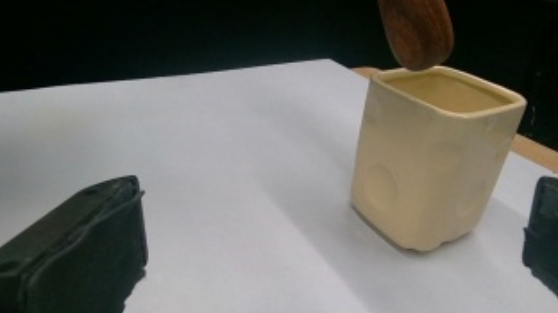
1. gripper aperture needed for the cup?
3.8 inches
